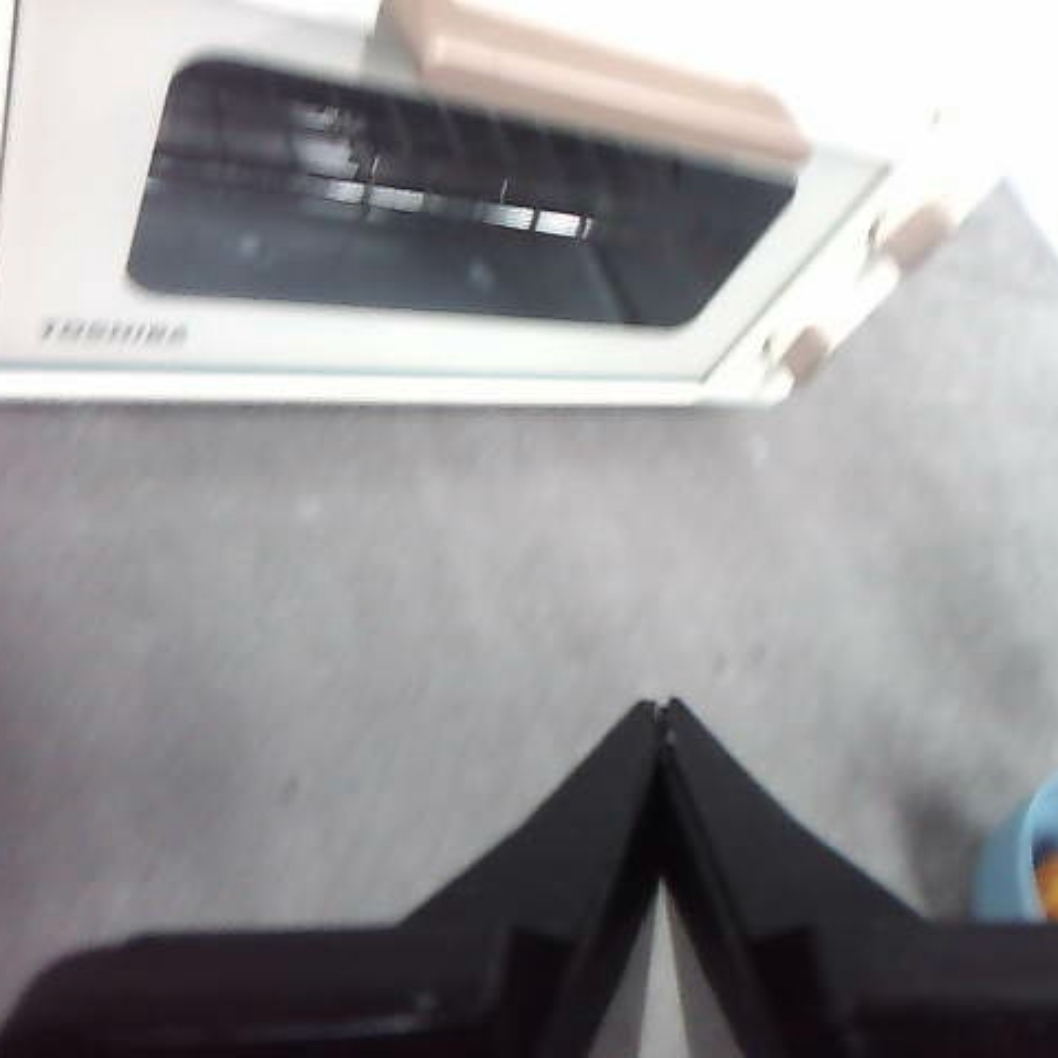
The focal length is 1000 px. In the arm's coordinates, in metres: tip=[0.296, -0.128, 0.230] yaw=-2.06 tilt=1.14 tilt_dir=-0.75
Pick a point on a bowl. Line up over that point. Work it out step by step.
Bowl: pixel (1028, 849)
Spot straight below the gripper: below the picture
Error right in the picture: about 0.266 m
Error up in the picture: about 0.111 m
Picture right, in the arm's axes = (cos(yaw), sin(yaw)) = (cos(-2.06), sin(-2.06)) = (-0.470, -0.883)
Picture up, in the arm's axes = (-sin(yaw), cos(yaw)) = (0.883, -0.470)
Move = error right * picture right + error up * picture up = 0.266 * (-0.470, -0.883) + 0.111 * (0.883, -0.470) = (-0.027, -0.287) m
Target = tip + move = (0.296, -0.128) + (-0.027, -0.287) = (0.269, -0.415) m
Distance to move = sqrt((-0.027)^2 + (-0.287)^2) = 0.288 m
Lined up before the move (within 0.02 m)? 0.288 >= 0.02, so no
